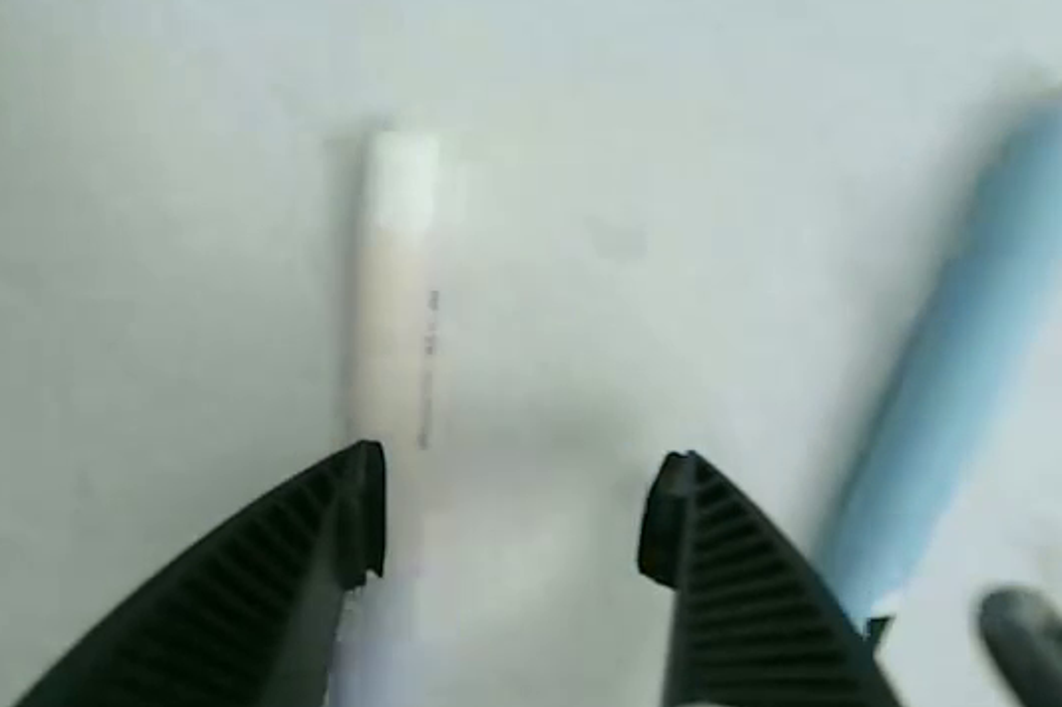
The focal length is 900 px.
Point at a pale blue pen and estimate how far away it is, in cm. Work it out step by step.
Location: (943, 385)
Edge pixels: (908, 336), (1010, 381)
Span in the image = √((1010 - 908)² + (381 - 336)²) = 111 px
True span ≈ 1.7 cm
Depth = focal length · true span / span in the image = 900 · 1.7 / 111 = 13.8 cm
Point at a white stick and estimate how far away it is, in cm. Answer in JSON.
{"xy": [395, 303], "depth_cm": 15.2}
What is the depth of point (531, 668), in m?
0.17
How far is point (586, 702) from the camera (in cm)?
16.5
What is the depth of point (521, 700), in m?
0.17
